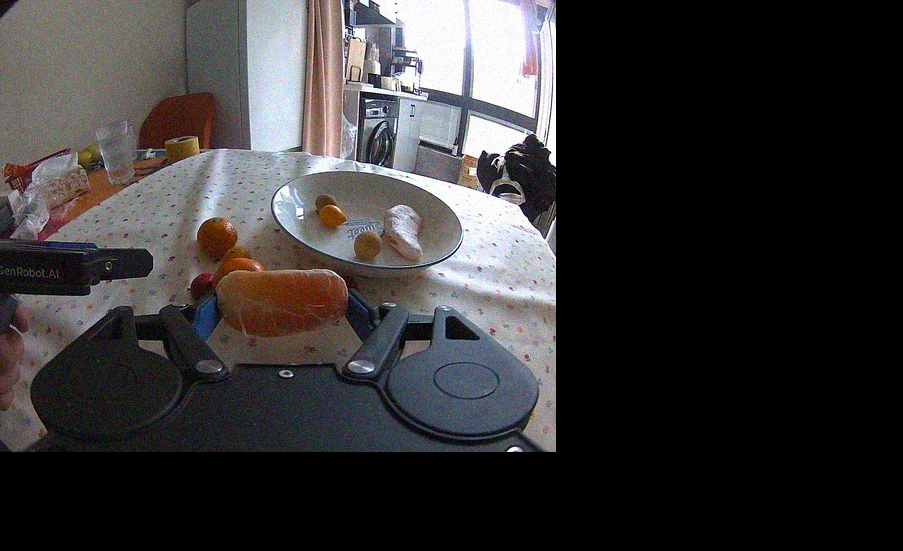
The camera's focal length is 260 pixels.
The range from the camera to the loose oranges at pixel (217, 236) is 23.9 cm.
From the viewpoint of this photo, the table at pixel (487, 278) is 20.5 cm away.
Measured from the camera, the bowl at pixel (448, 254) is 18.1 cm away.
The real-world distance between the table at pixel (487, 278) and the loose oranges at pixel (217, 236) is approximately 27.8 cm.
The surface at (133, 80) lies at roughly 97.7 cm from the camera.
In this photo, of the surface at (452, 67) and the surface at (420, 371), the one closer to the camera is the surface at (420, 371).
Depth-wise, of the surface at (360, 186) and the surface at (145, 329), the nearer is the surface at (145, 329).
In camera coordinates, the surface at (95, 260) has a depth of 10.8 cm.
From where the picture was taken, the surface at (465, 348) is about 5.3 cm away.
